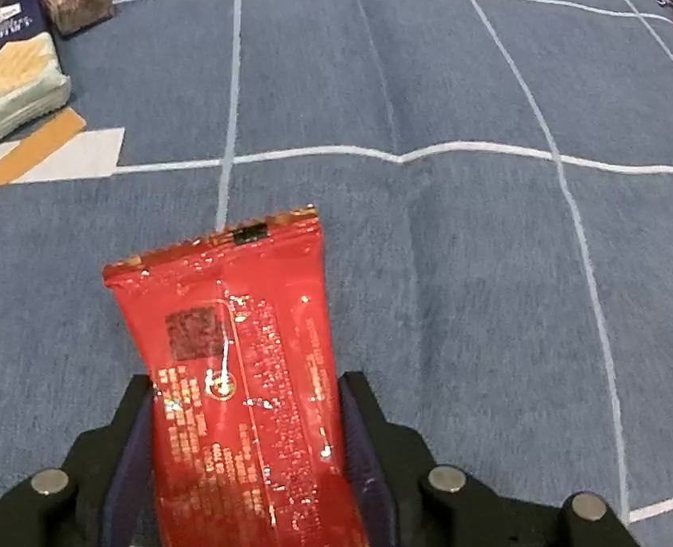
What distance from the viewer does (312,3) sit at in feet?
0.70

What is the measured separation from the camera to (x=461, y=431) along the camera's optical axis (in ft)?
0.41

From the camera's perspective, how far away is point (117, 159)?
0.16 m

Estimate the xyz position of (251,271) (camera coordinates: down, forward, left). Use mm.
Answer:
(0, 124, 21)

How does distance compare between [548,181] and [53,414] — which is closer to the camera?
[53,414]

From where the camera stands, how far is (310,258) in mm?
128

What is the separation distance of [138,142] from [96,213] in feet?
0.11

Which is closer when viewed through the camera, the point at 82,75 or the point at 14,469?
the point at 14,469

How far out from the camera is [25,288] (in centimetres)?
13.8

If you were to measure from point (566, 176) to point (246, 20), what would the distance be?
0.515 ft

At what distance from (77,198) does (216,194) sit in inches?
2.03

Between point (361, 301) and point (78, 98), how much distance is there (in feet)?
0.48

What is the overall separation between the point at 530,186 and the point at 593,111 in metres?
0.06

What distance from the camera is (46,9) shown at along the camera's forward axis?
7.68 inches

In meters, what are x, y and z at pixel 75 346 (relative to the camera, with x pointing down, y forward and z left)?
(0.023, 0.130, 0.076)

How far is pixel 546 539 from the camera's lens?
0.07 m

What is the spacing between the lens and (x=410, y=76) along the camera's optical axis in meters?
0.19

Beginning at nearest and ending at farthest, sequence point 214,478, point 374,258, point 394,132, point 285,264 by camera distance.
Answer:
point 214,478, point 285,264, point 374,258, point 394,132

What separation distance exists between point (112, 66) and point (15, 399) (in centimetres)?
15.0

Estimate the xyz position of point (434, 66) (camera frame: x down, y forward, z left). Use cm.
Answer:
(-8.6, 19.4, -4.5)

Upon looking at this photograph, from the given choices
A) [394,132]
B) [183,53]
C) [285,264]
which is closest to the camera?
[285,264]

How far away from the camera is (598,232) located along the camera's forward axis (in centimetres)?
15.9
